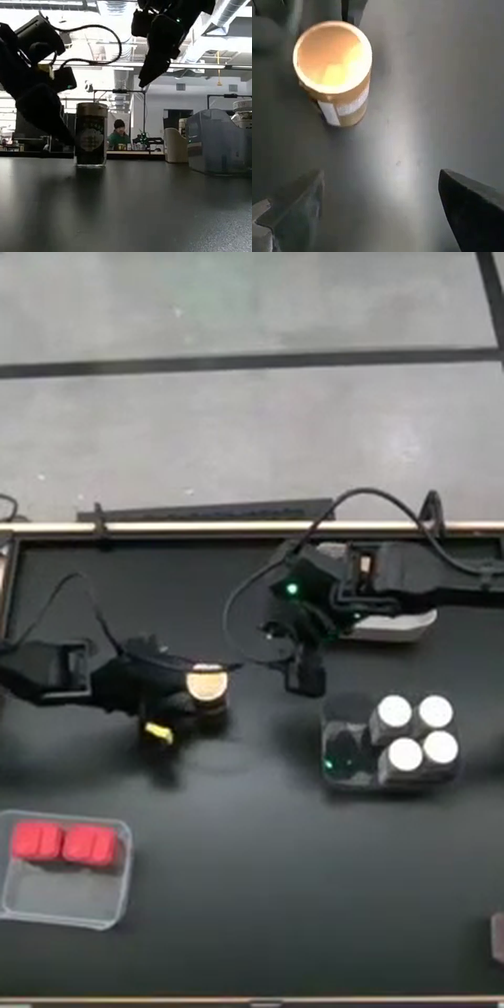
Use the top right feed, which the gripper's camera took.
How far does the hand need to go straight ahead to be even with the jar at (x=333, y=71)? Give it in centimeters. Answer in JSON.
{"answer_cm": 9.7}

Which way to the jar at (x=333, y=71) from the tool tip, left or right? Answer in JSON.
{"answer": "left"}

